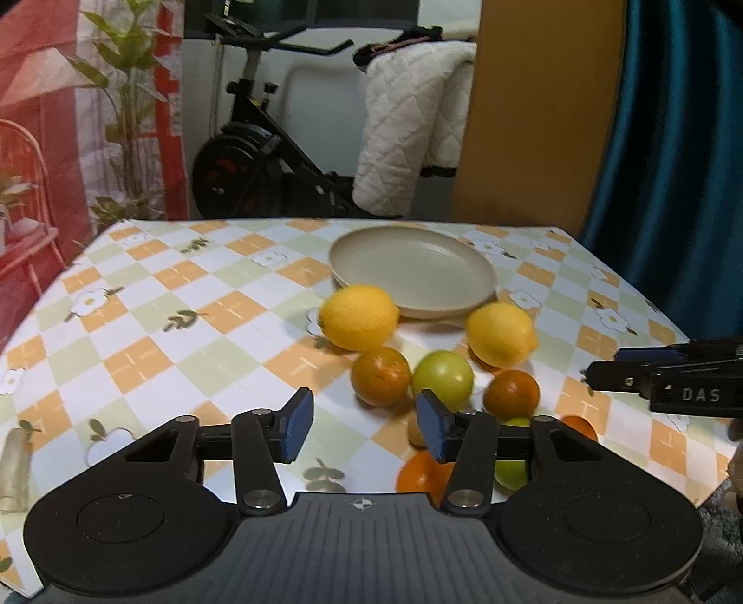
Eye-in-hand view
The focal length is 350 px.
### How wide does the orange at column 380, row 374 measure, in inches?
1.7 inches

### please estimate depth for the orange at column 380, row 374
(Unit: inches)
9.4 inches

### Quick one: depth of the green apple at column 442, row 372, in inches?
9.3 inches

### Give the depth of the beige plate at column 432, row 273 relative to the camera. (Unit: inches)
16.4 inches

